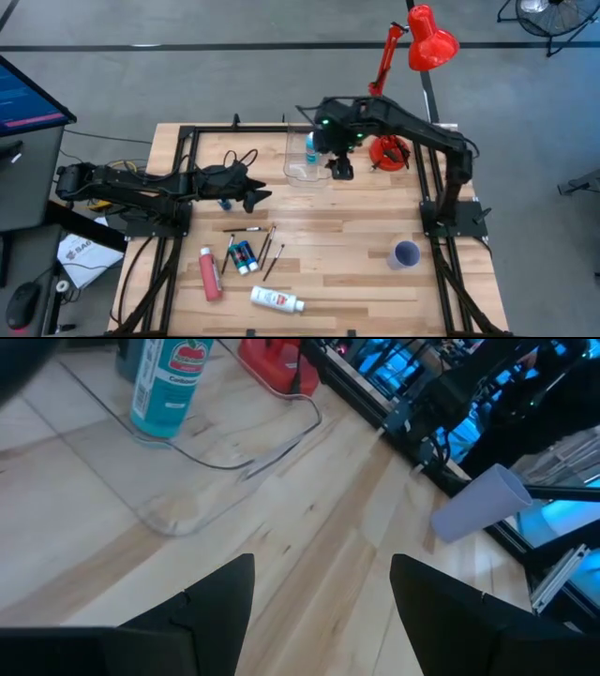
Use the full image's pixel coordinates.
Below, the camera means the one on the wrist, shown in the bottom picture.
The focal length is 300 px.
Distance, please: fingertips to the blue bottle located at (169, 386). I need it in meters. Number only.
0.234
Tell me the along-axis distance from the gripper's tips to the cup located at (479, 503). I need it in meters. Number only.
0.333
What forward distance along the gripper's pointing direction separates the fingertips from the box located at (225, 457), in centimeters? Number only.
25.0
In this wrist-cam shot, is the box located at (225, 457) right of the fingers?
no
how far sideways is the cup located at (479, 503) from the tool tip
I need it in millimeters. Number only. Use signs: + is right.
+255
